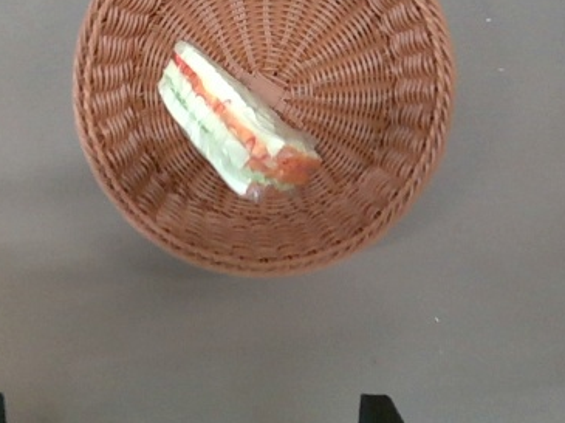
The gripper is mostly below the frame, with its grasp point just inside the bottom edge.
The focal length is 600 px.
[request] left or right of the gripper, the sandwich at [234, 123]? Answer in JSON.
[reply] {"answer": "right"}
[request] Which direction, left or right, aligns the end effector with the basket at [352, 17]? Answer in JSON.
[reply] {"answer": "right"}
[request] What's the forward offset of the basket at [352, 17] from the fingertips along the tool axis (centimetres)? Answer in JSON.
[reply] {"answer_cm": 34.6}
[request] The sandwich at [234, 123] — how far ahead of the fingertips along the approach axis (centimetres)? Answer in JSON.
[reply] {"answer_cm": 26.7}
